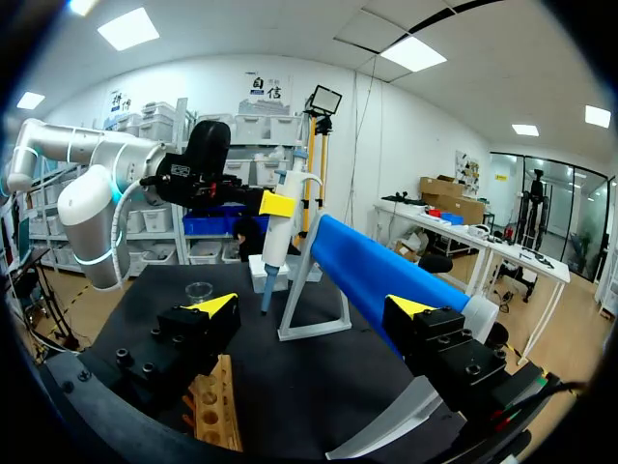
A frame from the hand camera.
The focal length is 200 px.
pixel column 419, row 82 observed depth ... 2.16 m
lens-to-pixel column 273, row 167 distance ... 1.68 m
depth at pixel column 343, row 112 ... 2.33 m
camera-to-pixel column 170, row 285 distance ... 0.51 m
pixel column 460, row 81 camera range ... 1.72 m
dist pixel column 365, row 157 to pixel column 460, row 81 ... 1.93 m
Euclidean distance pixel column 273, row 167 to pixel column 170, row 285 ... 1.36 m
